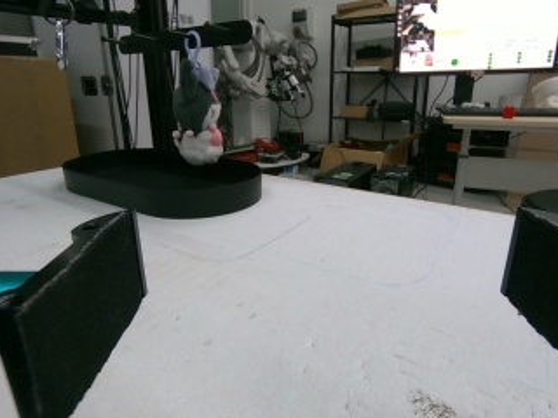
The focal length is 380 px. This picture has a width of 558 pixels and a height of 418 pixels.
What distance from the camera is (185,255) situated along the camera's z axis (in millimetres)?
308

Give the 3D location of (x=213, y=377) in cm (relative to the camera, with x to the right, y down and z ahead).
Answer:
(-3.1, 8.1, 18.3)

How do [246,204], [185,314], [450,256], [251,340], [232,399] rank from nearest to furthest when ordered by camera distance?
1. [232,399]
2. [251,340]
3. [185,314]
4. [450,256]
5. [246,204]

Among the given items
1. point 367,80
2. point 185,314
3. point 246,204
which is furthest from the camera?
point 367,80

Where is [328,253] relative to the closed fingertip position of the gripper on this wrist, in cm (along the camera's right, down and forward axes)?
(3.1, 3.0, 19.6)

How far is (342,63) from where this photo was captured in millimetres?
3244

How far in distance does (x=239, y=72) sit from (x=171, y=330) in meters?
2.757

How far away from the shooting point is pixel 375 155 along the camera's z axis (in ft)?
8.273

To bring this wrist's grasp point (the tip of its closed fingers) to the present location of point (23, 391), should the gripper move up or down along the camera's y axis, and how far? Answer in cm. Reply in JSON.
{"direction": "down", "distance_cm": 2.0}

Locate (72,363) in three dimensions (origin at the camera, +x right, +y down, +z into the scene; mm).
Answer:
(-35, 26, 63)

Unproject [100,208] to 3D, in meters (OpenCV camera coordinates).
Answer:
(-0.200, -0.001, 0.425)

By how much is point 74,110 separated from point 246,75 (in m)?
1.238

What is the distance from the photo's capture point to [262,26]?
2972 millimetres

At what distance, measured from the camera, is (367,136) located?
3.286 m

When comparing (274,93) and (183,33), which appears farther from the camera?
(274,93)

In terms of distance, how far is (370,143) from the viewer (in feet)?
9.373

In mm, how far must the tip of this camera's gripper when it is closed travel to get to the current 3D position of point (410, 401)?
107

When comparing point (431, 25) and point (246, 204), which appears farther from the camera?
point (431, 25)

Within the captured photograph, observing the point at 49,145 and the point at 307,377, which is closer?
the point at 307,377

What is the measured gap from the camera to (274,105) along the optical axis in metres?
3.514

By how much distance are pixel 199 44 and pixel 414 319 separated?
386 millimetres

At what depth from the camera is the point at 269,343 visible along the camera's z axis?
20.4 centimetres

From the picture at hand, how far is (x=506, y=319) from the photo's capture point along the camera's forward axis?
22.0cm

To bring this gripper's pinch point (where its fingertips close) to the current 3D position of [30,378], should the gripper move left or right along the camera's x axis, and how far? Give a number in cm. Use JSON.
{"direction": "left", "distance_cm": 4.5}

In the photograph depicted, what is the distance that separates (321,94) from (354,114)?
447mm

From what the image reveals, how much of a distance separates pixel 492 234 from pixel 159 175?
1.439ft

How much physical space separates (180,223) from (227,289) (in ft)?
0.459
